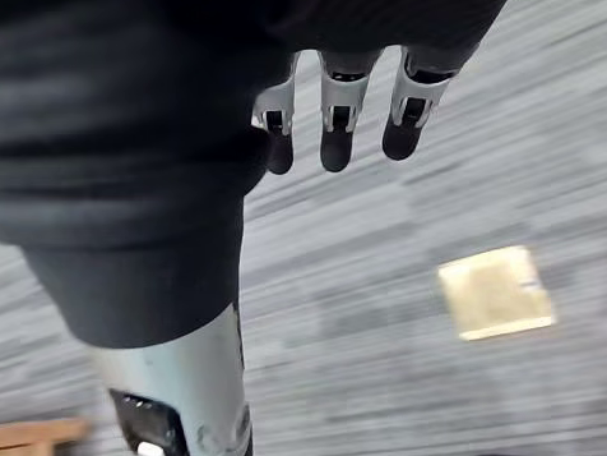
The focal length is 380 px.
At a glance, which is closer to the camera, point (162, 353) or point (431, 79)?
point (162, 353)

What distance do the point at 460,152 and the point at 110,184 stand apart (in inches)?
24.87

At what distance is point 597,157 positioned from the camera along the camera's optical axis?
0.524 meters

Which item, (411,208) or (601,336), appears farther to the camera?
(411,208)

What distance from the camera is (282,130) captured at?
0.161 meters

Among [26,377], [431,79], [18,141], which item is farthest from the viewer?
[26,377]

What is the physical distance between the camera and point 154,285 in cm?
5.5

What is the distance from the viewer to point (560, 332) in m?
0.482

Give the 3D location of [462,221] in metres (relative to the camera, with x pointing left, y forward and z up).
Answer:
(-0.233, 0.575, 0.009)

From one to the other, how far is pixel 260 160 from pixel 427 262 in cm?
55.7

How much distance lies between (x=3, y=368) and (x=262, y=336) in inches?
34.70

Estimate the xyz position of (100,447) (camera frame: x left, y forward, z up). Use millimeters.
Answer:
(427, 775, -461)

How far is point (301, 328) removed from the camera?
634 millimetres

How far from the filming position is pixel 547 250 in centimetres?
51.5

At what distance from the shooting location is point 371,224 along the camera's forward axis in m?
0.636

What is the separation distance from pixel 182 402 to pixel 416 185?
602 mm

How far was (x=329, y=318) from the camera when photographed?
24.32 inches

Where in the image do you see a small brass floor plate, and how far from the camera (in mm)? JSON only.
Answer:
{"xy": [496, 291], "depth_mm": 527}
